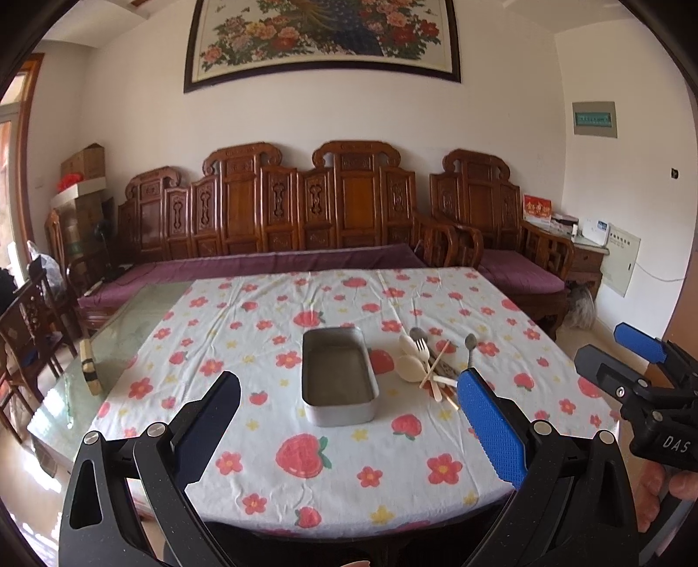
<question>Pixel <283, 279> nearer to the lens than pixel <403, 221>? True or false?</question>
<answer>True.</answer>
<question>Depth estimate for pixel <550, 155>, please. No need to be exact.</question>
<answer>I'd say 1.4 metres.</answer>
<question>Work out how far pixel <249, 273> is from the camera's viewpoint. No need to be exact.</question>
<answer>It's roughly 1.2 metres from the lens.</answer>
